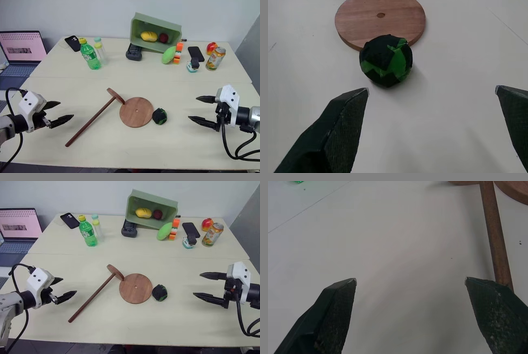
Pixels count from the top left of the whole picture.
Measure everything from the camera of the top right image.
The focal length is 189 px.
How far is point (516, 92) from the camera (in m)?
0.084
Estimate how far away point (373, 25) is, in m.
0.285
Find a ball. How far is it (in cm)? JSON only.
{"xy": [386, 60], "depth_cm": 19.3}
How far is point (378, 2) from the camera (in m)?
0.316
